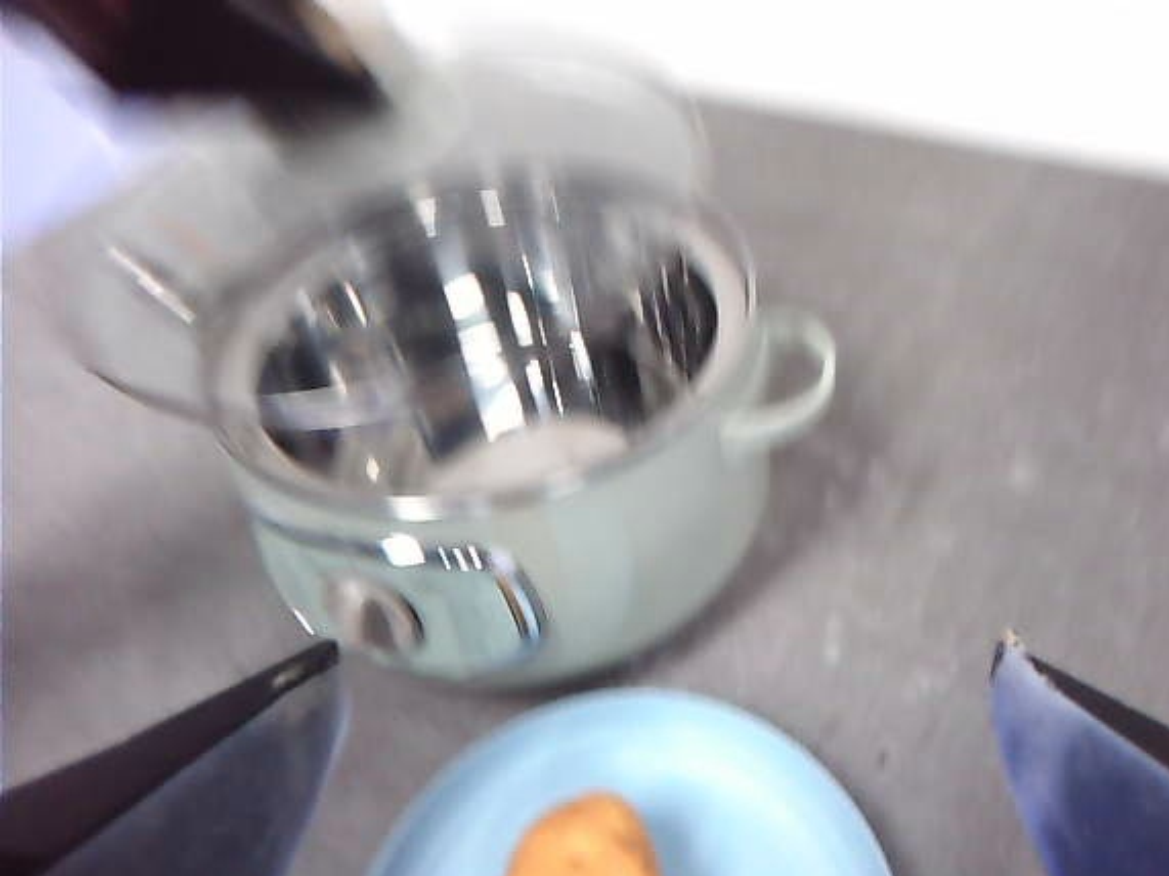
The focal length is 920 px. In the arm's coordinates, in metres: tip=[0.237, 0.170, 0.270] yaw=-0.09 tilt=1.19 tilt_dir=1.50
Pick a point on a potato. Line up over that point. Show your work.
Potato: at (584, 868)
Spot straight below the gripper: below the image
Offset right in the image ~ -0.034 m
Offset up in the image ~ 0.058 m
Image right, in the arm's axes = (cos(yaw), sin(yaw)) = (cos(-0.09), sin(-0.09)) = (0.996, -0.090)
Image up, in the arm's axes = (-sin(yaw), cos(yaw)) = (0.090, 0.996)
Move = offset right * image right + offset up * image up = -0.034 * (0.996, -0.090) + 0.058 * (0.090, 0.996) = (-0.029, 0.061) m
New position = tip + move = (0.237, 0.170) + (-0.029, 0.061) = (0.208, 0.231) m
Distance to move = sqrt((-0.029)**2 + 0.061**2) = 0.068 m
Lined up before the move (within 0.02 m)? 0.068 >= 0.02, so no
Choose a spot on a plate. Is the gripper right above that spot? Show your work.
Plate: at (762, 840)
Spot straight below the gripper: below the image
Offset right in the image ~ 0.029 m
Offset up in the image ~ 0.094 m
Image right, in the arm's axes = (cos(yaw), sin(yaw)) = (cos(-0.09), sin(-0.09)) = (0.996, -0.090)
Image up, in the arm's axes = (-sin(yaw), cos(yaw)) = (0.090, 0.996)
Move = offset right * image right + offset up * image up = 0.029 * (0.996, -0.090) + 0.094 * (0.090, 0.996) = (0.037, 0.091) m
New position = tip + move = (0.237, 0.170) + (0.037, 0.091) = (0.274, 0.261) m
Distance to move = sqrt(0.037**2 + 0.091**2) = 0.098 m
Lined up (within 0.02 m)? 0.098 >= 0.02, so no
